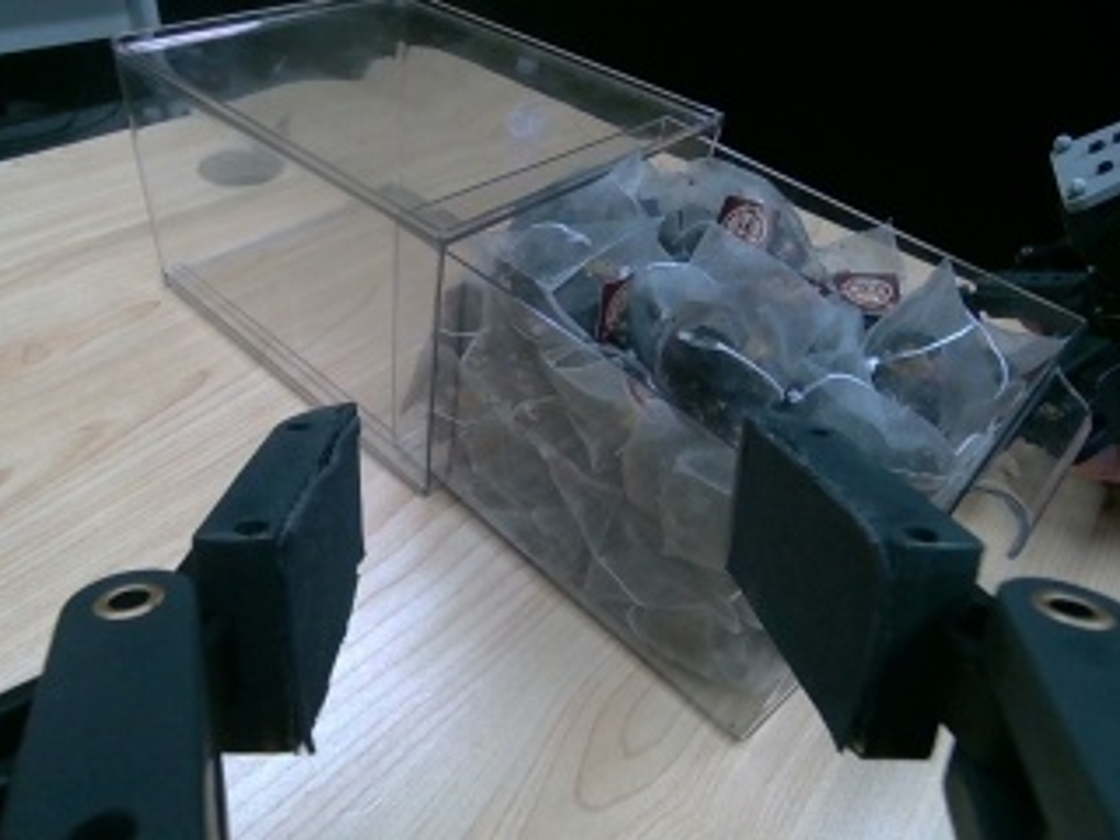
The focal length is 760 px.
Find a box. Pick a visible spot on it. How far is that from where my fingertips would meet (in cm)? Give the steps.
Where the fingertips would meet: pixel (537, 471), depth ≈ 11.4 cm
Box: pixel (365, 134), depth ≈ 41.1 cm
Forward = object depth - fingertip depth = 41.1 - 11.4 = 29.7 cm
Right of the fingertips ≈ -6.8 cm
Down from the fingertips ≈ -16.3 cm
Straight-line distance = sqrt(forward^2 + right^2 + down^2) = sqrt(29.7^2 + (-6.8)^2 + (-16.3)^2) = 34.6 cm
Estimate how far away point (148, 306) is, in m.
0.354
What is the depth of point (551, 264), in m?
0.217
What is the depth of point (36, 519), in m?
0.261
